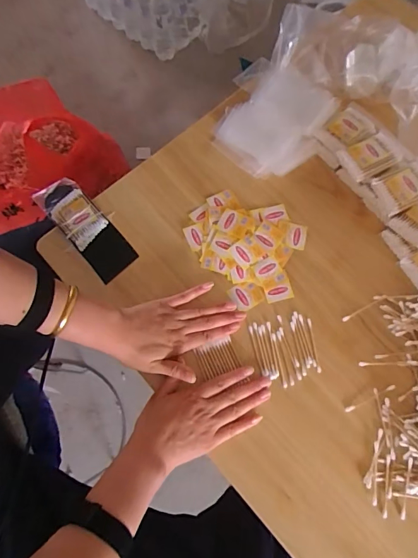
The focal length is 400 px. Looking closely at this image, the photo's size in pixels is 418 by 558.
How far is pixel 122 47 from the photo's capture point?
1.334m

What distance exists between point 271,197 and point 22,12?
4.448 feet

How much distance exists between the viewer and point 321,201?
0.611m

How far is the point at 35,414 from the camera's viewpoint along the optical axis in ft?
1.951

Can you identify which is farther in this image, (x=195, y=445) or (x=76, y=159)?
(x=76, y=159)

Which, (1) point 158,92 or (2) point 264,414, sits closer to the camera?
(2) point 264,414

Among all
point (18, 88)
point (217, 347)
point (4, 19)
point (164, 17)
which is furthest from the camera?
point (4, 19)

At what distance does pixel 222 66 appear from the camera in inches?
49.65

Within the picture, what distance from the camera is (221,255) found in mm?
579

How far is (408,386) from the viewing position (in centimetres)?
52.3

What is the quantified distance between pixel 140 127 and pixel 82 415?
0.843 metres

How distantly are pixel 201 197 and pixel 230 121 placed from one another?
12.5 centimetres

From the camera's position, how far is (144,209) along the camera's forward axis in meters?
0.614

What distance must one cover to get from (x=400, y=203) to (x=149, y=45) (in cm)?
109.8

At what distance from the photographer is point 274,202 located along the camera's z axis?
2.006 ft

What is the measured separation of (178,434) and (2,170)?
87.2 centimetres

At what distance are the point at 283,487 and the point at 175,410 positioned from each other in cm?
16.1

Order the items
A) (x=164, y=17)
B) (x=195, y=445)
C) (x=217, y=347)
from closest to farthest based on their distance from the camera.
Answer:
(x=195, y=445) < (x=217, y=347) < (x=164, y=17)

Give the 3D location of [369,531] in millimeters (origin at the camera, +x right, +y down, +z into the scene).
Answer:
(190, 298, 478)

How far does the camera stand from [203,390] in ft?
1.675

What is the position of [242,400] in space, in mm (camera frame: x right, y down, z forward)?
(43, 153, 514)

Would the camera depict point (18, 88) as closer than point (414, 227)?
No

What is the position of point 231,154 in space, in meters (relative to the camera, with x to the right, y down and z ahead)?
(0.035, -0.193, 0.627)
